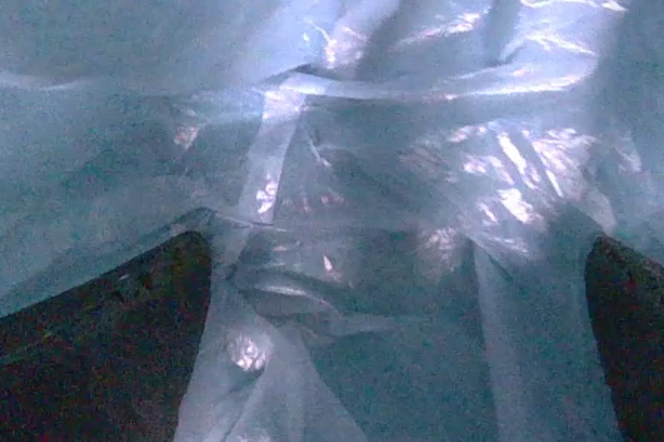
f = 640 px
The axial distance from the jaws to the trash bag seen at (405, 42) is 1.7 centimetres.
